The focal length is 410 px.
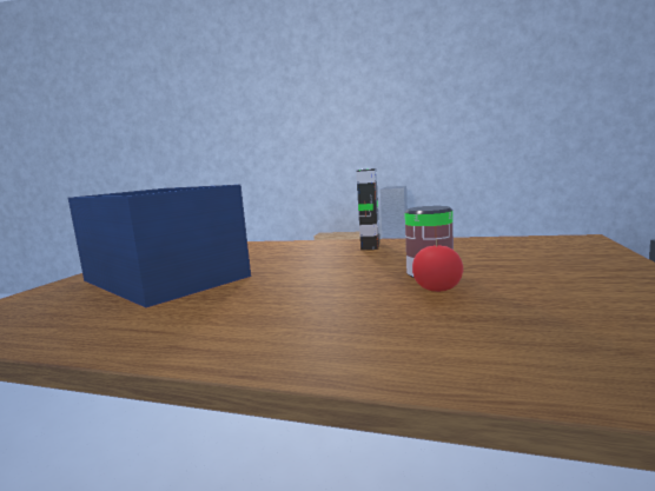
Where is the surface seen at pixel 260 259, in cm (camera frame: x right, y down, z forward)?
(-14.6, 3.1, 89.2)

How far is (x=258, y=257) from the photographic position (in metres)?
0.918

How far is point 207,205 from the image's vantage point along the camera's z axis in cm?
67.6

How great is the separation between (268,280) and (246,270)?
2.17 inches

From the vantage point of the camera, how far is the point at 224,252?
0.707 m

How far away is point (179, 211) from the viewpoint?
0.640 metres

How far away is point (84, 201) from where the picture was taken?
2.352 ft

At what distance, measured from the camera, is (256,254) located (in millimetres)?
946

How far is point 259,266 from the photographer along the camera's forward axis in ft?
2.712

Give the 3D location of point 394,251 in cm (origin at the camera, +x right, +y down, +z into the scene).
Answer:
(14.1, 1.3, 87.7)

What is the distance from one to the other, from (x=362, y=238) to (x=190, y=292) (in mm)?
397

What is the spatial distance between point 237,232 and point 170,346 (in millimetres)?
296

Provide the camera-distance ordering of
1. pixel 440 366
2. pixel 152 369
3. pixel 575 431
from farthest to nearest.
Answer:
pixel 152 369 → pixel 440 366 → pixel 575 431

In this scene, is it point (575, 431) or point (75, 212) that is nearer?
point (575, 431)

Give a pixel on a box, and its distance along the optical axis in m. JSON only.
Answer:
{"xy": [368, 208], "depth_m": 0.890}

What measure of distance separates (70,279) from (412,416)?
794 millimetres

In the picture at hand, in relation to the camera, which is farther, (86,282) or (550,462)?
(550,462)

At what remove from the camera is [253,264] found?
852mm
